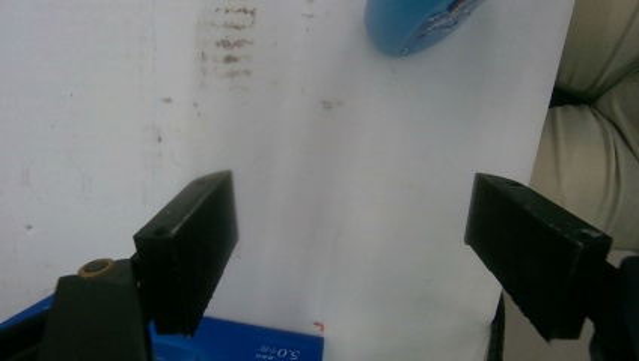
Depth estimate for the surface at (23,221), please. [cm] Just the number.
28.3

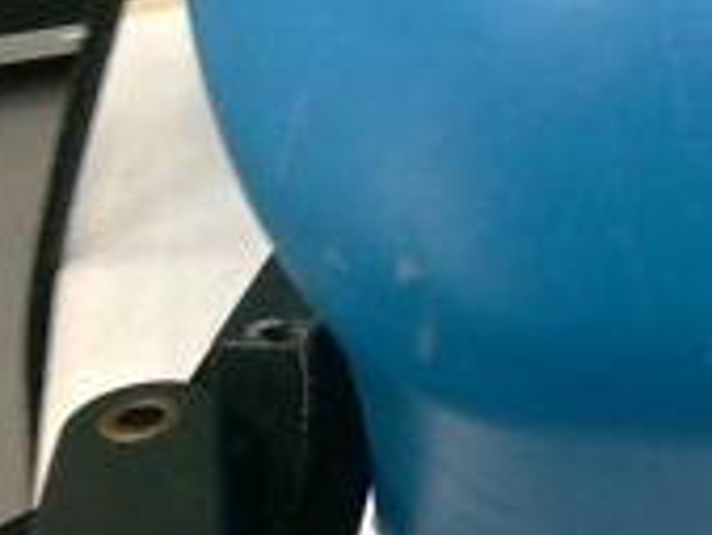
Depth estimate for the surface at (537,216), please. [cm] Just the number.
4.3

